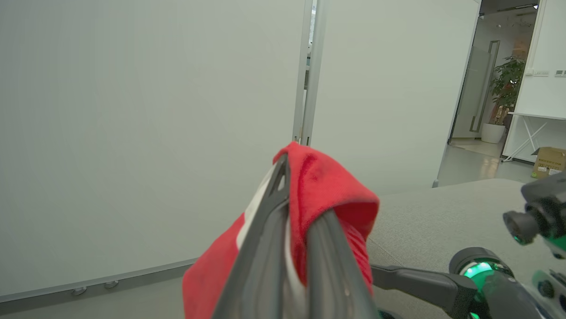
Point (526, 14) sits 338.6 centimeters from the camera.
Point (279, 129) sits 80.4 centimeters from the camera.
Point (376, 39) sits 87.5 centimeters from the camera.
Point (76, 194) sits 59.0 centimeters from the camera.
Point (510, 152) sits 319.3 centimeters from the camera.
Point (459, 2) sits 103.9 centimeters from the camera.
